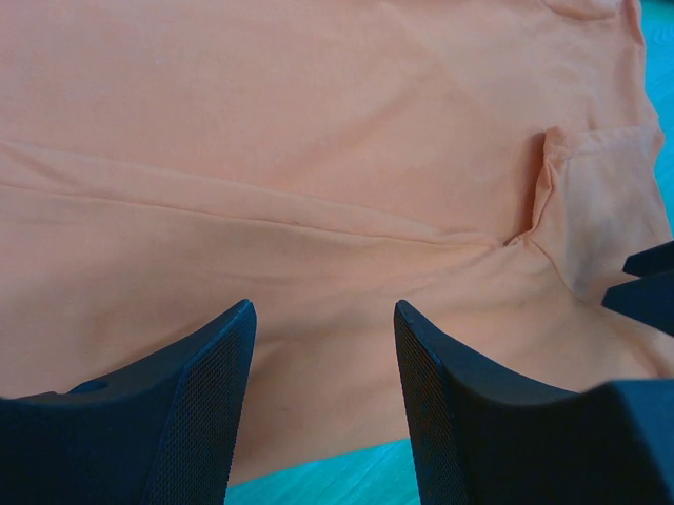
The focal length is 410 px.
Input: In 3D, how far are the fingertips from the orange cloth at (329, 160)?
Output: 8.7 cm
